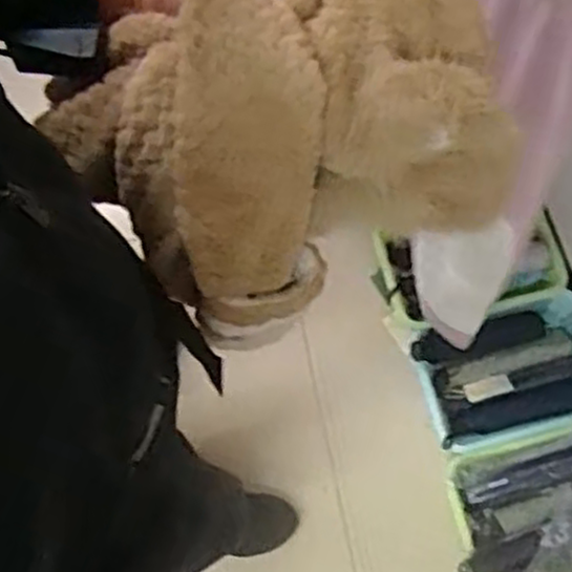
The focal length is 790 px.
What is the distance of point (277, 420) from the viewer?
1.590 m

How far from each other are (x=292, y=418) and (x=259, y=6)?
3.942 feet

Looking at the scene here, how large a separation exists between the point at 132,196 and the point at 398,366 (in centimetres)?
107.4

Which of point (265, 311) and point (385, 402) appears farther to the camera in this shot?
point (385, 402)

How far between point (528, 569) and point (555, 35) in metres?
1.053

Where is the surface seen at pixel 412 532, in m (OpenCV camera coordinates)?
(0.235, 0.454, 1.485)

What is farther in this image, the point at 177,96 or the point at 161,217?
the point at 161,217

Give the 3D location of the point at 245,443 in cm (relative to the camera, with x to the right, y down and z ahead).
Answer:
(-8.1, 31.2, 160.2)

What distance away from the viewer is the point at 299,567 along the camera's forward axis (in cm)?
152.5

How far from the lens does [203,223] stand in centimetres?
51.3

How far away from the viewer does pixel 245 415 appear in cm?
160.5

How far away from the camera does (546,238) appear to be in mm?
1533

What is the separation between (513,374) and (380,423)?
0.898 ft

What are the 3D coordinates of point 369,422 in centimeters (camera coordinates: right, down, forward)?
(16.2, 26.2, 153.7)

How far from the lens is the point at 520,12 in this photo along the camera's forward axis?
24.76 inches

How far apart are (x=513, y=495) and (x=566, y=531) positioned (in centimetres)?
10.2

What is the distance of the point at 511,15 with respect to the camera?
2.107 feet

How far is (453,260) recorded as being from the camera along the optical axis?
1.117 meters

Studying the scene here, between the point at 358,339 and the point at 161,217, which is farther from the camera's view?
the point at 358,339

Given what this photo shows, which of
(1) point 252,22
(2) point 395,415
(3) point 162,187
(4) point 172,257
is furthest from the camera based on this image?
(2) point 395,415

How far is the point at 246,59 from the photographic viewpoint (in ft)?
1.495

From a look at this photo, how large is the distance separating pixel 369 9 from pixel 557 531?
115.7cm

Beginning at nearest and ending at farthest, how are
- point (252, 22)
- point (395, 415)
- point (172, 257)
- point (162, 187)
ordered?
point (252, 22) → point (162, 187) → point (172, 257) → point (395, 415)
